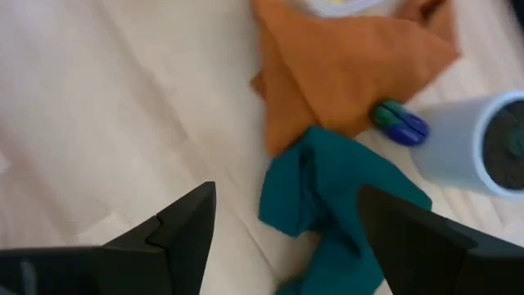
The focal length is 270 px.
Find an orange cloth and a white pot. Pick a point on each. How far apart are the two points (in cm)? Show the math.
Orange cloth: at (341, 62), depth ≈ 21.7 cm
White pot: at (448, 156), depth ≈ 24.8 cm
Difference in the image plane ≈ 13.6 cm
Depth difference = 24.8 - 21.7 = 3.1 cm
Distance = √(difference in the image plane² + depth difference²) = √(13.6² + 3.1²) = 13.9 cm
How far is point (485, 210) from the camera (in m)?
0.310
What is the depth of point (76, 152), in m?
0.237
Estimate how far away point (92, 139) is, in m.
0.239
